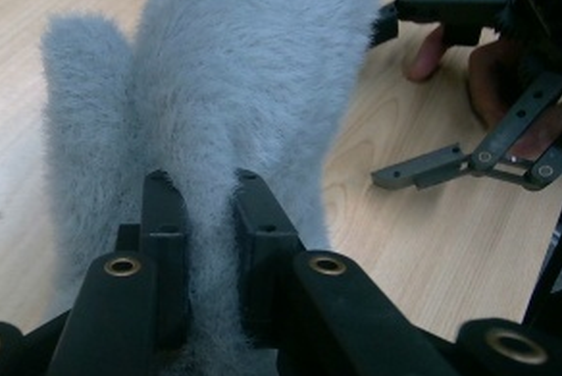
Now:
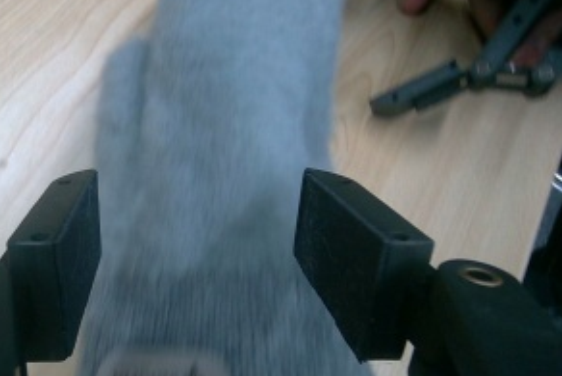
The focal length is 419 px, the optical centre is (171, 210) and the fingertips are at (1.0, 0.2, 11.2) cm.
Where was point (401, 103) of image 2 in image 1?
[402, 179]
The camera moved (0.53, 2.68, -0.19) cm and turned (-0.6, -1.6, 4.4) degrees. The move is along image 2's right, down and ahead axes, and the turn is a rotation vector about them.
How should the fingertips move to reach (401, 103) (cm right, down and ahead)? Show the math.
Match in image 1: (402, 179)
Lens distortion: small
With the camera's turn undone = (402, 179) rotated by (0.6, 1.6, -4.4) degrees = (414, 156)
Parallax in y = 156 - 103 = 53 px
Pixels from centre = 156 - 210 = -54 px
Depth = (focal length * move down - pixels from centre * move ahead) / parallax = (419 * 2.68 - (-54) * (-0.19)) / 53 = (1122.92 - 10.26) / 53 = 1112.66 / 53 = 21.0 cm
Right of the camera = (x - centre x) * depth / focal length = (401 - 171) * 21.0 / 419 = 11.5 cm
Down from the camera = (y - centre y) * depth / focal length = (103 - 210) * 21.0 / 419 = -5.4 cm
From the fingertips = (right, down, depth) - fingertips = (11.5, -5.4, 21.0) - (1.0, 0.2, 11.2) = (10.5, -5.6, 9.8) cm
Between the fingers? no
